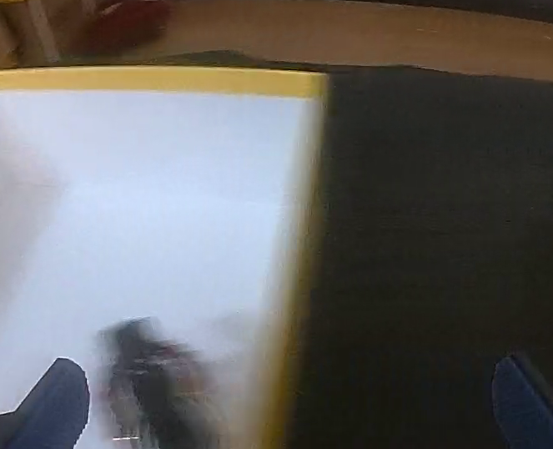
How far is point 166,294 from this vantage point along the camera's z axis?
0.305 meters

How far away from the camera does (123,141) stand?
0.319m

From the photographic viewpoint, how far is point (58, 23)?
4.044 ft

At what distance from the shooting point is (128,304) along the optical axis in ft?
0.989

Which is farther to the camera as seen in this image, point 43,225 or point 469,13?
point 469,13

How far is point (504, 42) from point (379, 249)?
1.305m

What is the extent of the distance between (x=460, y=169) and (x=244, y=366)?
8.54 inches

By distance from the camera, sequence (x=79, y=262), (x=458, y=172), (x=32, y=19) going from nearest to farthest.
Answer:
(x=79, y=262), (x=458, y=172), (x=32, y=19)

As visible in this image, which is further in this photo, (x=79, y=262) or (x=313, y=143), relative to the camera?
(x=79, y=262)

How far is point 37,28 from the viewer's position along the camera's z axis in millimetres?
1142

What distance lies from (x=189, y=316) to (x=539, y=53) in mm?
1410

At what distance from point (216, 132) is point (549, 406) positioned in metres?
0.249

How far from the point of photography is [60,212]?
0.352 metres

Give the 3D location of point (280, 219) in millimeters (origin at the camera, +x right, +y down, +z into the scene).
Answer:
(3, -4, 335)

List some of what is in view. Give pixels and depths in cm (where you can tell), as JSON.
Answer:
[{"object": "yellow box", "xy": [284, 260]}, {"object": "dark mat", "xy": [535, 260], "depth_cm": 30.7}]

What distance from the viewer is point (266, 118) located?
0.930 feet

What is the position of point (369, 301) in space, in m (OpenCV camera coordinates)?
(0.055, 0.046, 0.298)

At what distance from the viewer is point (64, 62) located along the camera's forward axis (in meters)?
1.294
